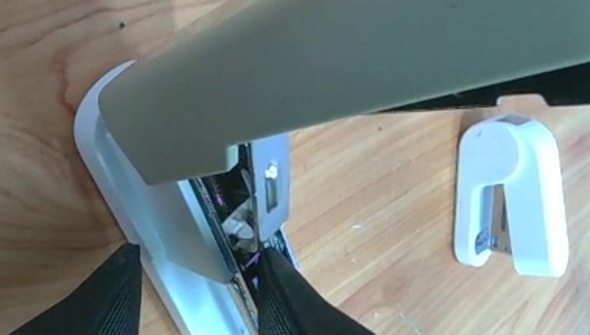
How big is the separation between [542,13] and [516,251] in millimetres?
236

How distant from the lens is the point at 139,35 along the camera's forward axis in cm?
14.9

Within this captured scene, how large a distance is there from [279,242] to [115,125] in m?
0.05

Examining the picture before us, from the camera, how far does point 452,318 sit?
315mm

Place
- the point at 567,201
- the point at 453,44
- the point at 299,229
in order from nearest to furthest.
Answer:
the point at 453,44, the point at 299,229, the point at 567,201

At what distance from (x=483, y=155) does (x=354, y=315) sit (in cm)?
9.0

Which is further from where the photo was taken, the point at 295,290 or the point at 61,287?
the point at 61,287

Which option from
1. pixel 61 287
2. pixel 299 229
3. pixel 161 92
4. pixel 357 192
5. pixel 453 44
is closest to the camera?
pixel 453 44

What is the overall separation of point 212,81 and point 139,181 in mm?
47

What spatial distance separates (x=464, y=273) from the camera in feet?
1.05

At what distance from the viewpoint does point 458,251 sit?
0.999ft

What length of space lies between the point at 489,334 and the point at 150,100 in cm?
28.6

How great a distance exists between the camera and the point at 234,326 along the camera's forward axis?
0.587 feet

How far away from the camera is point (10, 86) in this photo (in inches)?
4.92

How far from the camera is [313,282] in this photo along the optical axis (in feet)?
0.72

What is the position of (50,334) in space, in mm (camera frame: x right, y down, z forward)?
(-34, 23, 89)

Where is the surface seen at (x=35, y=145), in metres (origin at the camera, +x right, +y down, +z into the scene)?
(-0.053, -0.004, 0.131)

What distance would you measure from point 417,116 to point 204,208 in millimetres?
142

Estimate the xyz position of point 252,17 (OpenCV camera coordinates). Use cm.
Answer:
(-0.6, -2.1, 9.4)

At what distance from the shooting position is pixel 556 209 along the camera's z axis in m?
0.29

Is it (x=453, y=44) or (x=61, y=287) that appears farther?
(x=61, y=287)

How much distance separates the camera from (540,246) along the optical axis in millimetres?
286

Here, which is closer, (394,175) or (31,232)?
(31,232)
